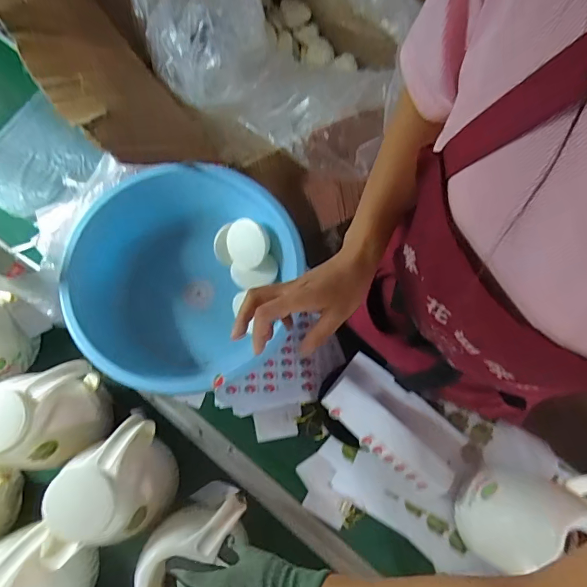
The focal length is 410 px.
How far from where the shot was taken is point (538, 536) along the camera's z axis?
1.712ft

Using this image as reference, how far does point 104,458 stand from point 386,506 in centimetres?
45.1

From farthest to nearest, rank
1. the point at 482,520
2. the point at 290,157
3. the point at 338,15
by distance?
the point at 338,15 → the point at 290,157 → the point at 482,520

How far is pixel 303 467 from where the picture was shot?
0.682 meters

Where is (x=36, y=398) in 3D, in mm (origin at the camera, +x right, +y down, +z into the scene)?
(-335, 138, 511)

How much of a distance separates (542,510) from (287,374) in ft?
1.328

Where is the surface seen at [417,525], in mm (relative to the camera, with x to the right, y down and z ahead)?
(199, 380, 664)

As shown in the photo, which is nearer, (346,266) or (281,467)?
(346,266)

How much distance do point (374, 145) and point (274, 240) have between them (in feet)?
0.933

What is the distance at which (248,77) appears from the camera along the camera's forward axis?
82.0 cm

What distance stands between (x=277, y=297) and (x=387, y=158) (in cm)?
19.0

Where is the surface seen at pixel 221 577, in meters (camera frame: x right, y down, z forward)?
(-0.078, 0.301, 0.415)

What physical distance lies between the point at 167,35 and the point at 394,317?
61.9 centimetres

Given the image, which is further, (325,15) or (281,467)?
(325,15)

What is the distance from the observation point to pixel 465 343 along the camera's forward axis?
14.65 inches

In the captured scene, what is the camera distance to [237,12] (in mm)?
815

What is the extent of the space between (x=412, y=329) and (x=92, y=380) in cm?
48.3

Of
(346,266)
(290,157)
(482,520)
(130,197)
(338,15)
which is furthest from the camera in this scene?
(338,15)

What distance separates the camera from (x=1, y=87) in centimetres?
100.5

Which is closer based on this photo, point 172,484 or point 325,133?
point 172,484

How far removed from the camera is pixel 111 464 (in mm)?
492

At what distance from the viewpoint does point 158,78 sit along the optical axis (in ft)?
2.713

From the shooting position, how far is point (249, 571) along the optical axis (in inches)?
16.58
